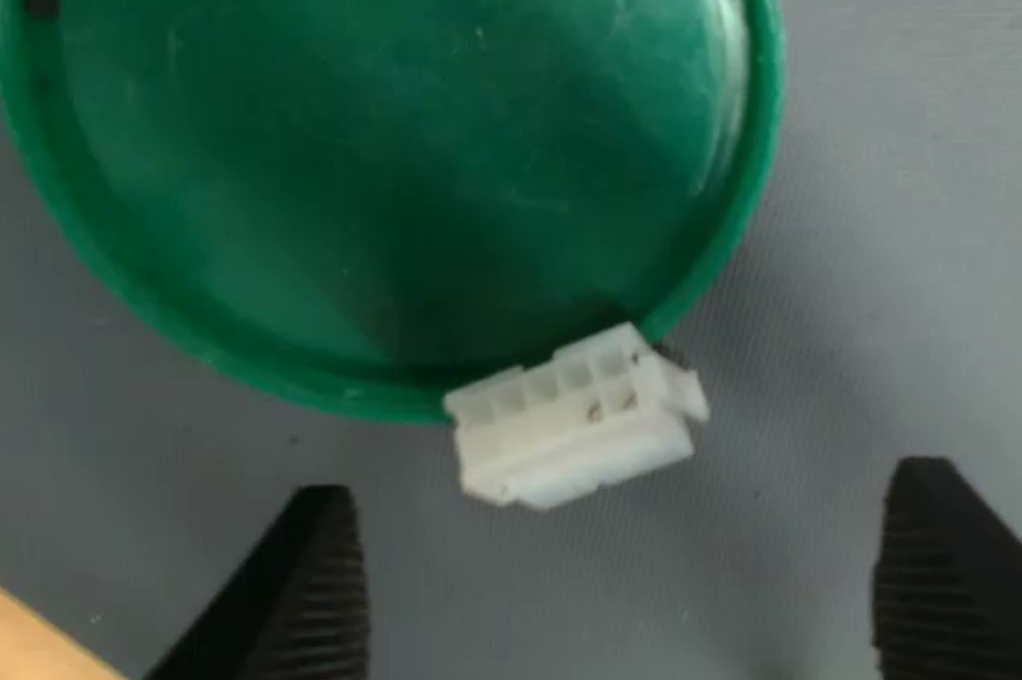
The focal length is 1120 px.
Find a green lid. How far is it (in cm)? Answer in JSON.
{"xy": [377, 82], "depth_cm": 12.6}
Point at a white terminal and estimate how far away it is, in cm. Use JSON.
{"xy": [571, 420], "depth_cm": 12.7}
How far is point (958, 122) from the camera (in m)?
0.131
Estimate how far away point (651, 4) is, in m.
0.122
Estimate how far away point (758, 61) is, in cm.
12.5
